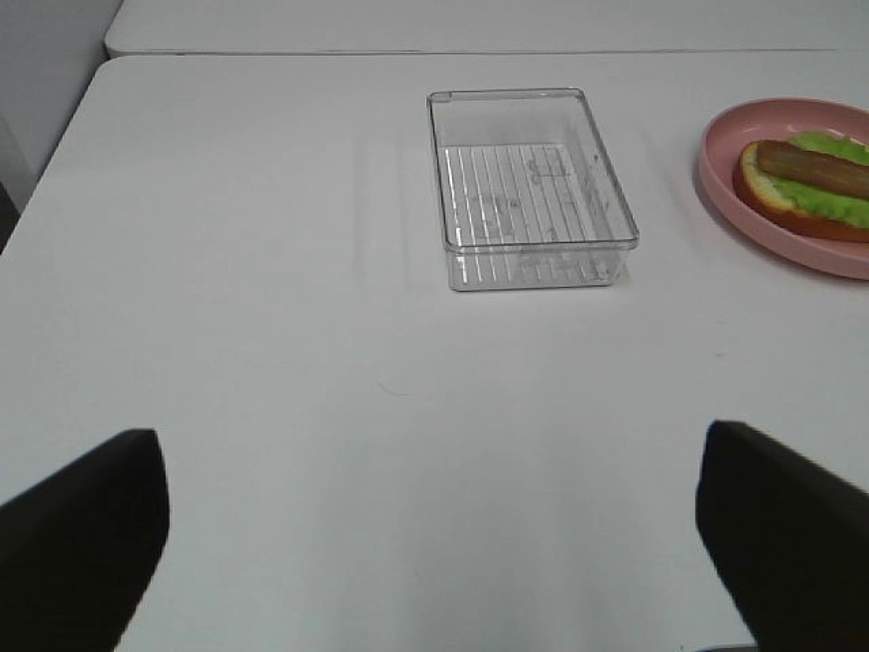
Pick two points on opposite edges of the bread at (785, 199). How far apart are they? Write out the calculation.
True span ~ 9.6 cm
Endpoints: (738, 163), (838, 240)
Span in the image = sqrt((838 - 738)**2 + (240 - 163)**2) = 126 px
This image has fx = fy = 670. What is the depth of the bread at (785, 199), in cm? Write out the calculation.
Depth = focal length * true span / span in the image = 670 * 9.6 / 126 = 51.0 cm
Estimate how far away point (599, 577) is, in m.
0.35
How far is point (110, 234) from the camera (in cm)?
51.0
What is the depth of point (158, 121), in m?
0.61
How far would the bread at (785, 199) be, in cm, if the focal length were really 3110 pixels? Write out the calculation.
Depth = focal length * true span / span in the image = 3110 * 9.6 / 126 = 237.0 cm
